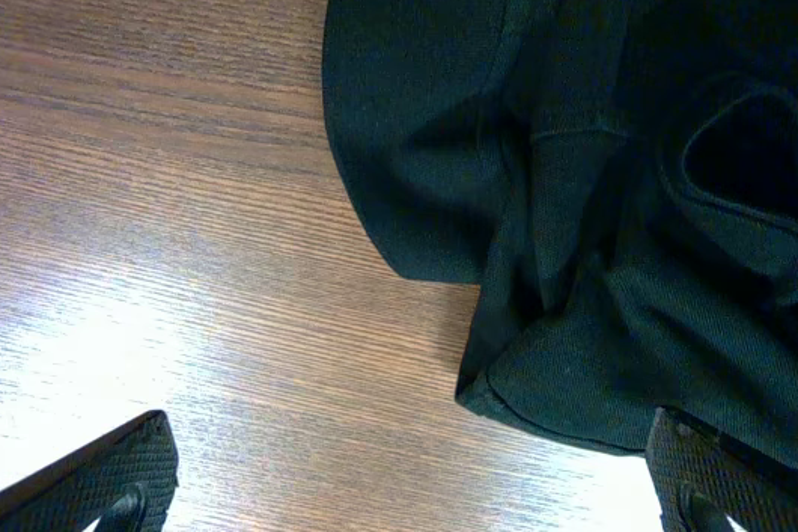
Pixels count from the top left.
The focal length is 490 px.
Does the TCP fall short of the black fabric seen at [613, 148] after 0.2m along its heading? Answer in JSON.
Answer: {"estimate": false}
Give the lateral move that would center the gripper on the black fabric. Report lengths in m. Roughly is fine. Answer in JSON. Use signs: + is right.
Answer: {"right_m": 0.06}
Given the wrist camera frame, should the end effector be moved up or down to point directly at the black fabric? Answer in JSON.
Answer: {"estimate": "up"}
